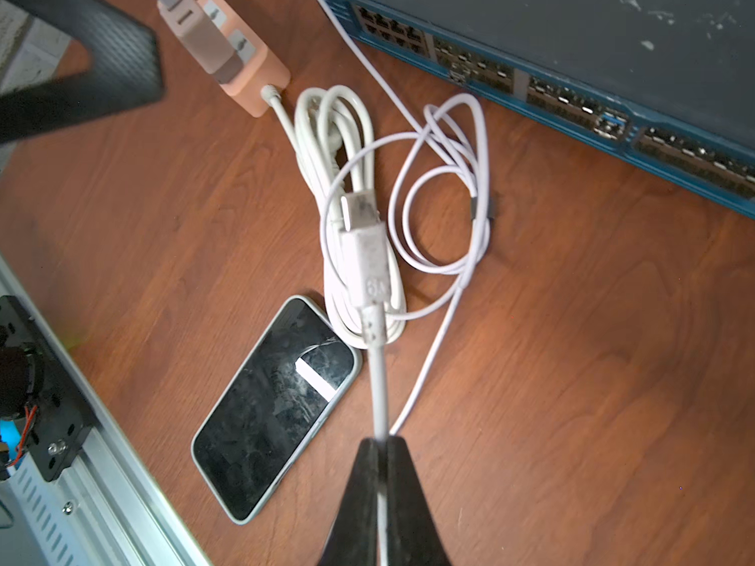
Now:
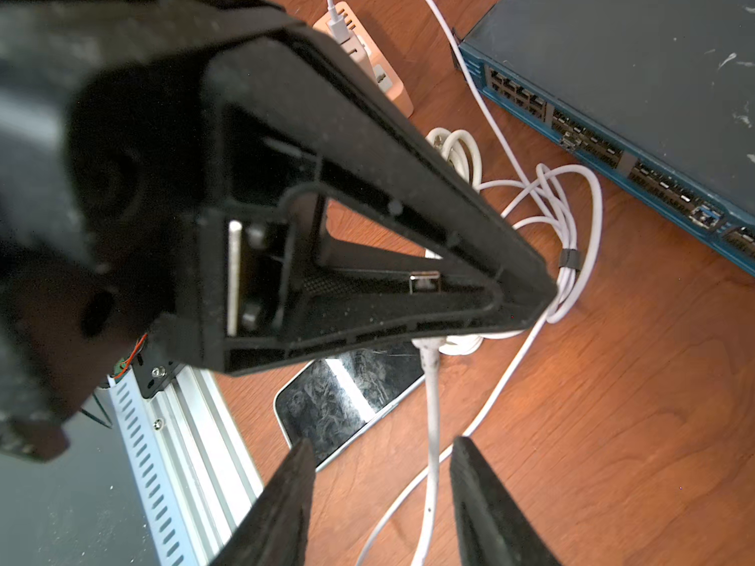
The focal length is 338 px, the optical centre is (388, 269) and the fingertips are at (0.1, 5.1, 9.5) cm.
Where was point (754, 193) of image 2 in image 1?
[657, 85]
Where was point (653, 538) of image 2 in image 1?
[617, 497]
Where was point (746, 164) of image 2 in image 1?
[643, 53]
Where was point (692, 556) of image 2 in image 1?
[659, 507]
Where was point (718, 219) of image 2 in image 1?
[624, 124]
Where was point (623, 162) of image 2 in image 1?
[517, 83]
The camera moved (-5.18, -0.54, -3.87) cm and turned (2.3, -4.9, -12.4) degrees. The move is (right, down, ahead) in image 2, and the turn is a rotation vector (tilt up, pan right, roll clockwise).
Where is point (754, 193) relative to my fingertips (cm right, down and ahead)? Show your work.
Match in image 1: (657, 85)
Lens distortion: small, but non-square pixels can throw off triangulation
Depth by eye ≈ 19.5 cm
Right of the camera ≈ 21.2 cm
Down from the camera ≈ -4.1 cm
From the fingertips = (right, down, depth) − fingertips = (21.2, -4.1, 19.5) − (0.1, 5.1, 9.5) = (21.1, -9.2, 10.0) cm
Is that point where the fingertips would close? no
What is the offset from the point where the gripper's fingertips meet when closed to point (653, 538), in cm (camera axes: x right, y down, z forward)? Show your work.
Match in image 1: (617, 497)
Lens distortion: small
Without the rotation = (617, 497) rotated by (-2.3, 4.9, 12.4) degrees = (607, 584)
Shift in x = 607 − 653 = -46 px
Pixels from centre = 607 − 388 = 219 px
Depth = (focal length × move right − pixels from centre × move ahead) ÷ shift = (338 × (-5.18) − 219 × (-3.87)) ÷ (-46) = (-1750.84 − (-847.53)) ÷ (-46) = -903.31 ÷ (-46) = 19.6 cm
Right of the camera ≈ 15.5 cm
Down from the camera ≈ 14.6 cm
From the fingertips = (right, down, depth) − fingertips = (15.5, 14.6, 19.6) − (0.1, 5.1, 9.5) = (15.4, 9.5, 10.1) cm
Is that point where the fingertips would close? no
